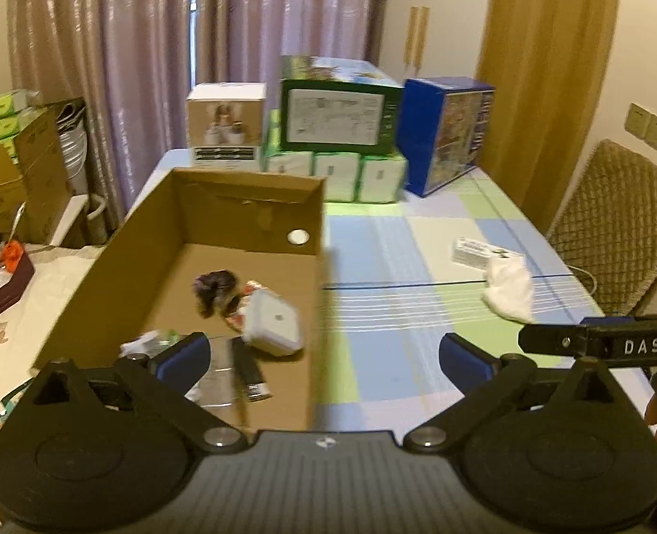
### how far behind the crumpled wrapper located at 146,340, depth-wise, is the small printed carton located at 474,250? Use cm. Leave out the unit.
22.5

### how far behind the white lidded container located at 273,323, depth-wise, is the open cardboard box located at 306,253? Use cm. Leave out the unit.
16.3

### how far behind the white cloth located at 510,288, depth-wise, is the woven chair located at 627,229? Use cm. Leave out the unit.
26.2

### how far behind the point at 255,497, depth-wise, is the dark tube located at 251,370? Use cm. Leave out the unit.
29.9

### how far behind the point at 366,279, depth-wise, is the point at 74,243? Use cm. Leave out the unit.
62.2

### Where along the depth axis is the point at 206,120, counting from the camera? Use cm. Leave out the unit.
54.1

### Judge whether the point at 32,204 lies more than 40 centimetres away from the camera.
Yes

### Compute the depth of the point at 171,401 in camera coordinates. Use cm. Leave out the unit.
7.0

